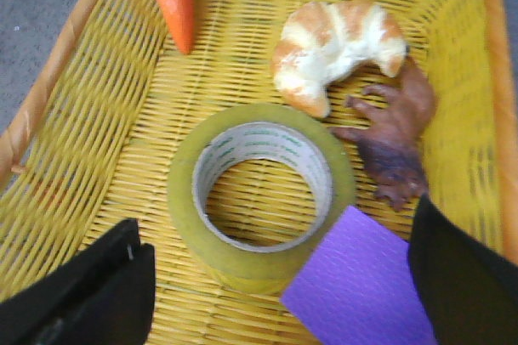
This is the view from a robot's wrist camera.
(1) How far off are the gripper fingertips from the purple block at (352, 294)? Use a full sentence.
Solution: The straight-line distance between the gripper tips and the purple block at (352, 294) is 9.5cm.
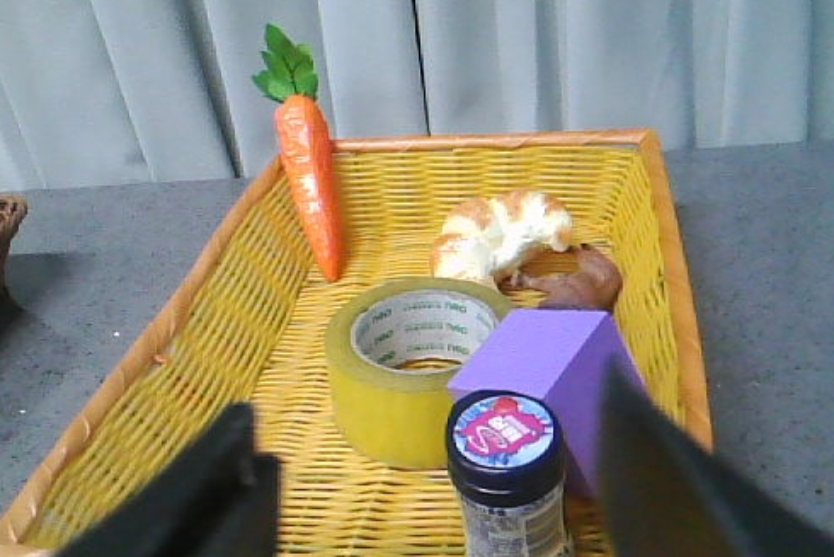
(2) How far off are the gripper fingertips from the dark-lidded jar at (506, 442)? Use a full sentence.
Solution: The straight-line distance between the gripper tips and the dark-lidded jar at (506, 442) is 22.4cm.
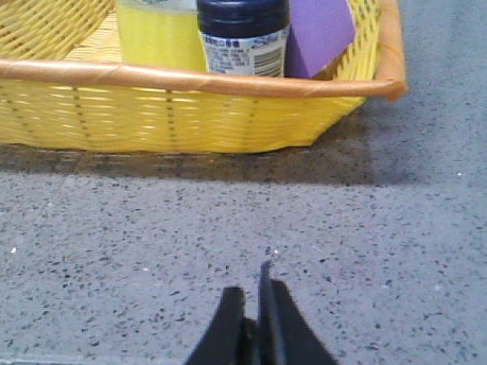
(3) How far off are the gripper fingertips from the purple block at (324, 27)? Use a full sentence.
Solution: The straight-line distance between the gripper tips and the purple block at (324, 27) is 24.7cm.
